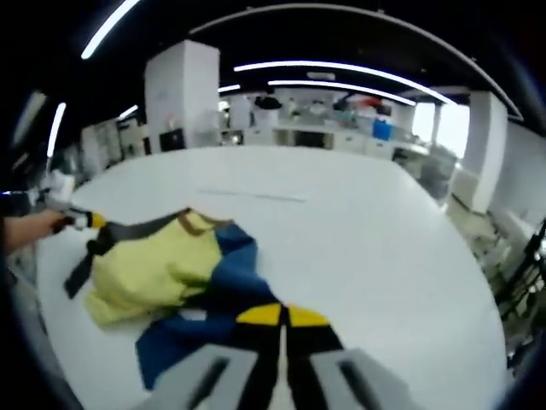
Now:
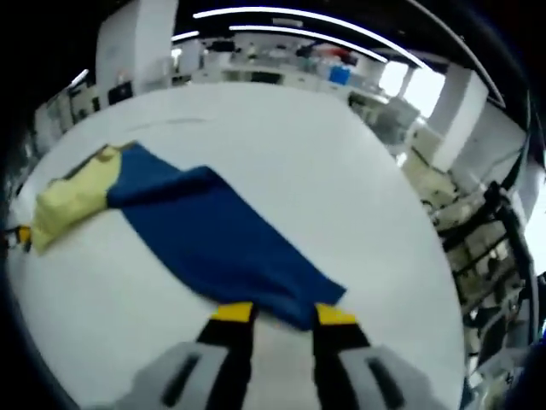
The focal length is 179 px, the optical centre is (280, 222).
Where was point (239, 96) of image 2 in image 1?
[315, 169]
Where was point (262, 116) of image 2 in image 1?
[352, 199]
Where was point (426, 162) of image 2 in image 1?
[466, 207]
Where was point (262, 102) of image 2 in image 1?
[340, 177]
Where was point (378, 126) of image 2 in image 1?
[423, 180]
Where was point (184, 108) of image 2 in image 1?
[265, 179]
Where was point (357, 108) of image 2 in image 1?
[400, 162]
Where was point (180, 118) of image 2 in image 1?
[268, 192]
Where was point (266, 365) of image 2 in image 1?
out of view
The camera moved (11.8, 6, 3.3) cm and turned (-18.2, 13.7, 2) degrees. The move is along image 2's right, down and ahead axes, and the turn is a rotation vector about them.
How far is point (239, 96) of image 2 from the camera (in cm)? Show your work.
Match in image 1: (315, 169)
Lens distortion: too large to triangulate
Estimated depth: about 49.8 cm
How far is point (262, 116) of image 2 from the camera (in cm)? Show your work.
Match in image 1: (352, 199)
Lens distortion: too large to triangulate
Estimated depth: about 37.9 cm
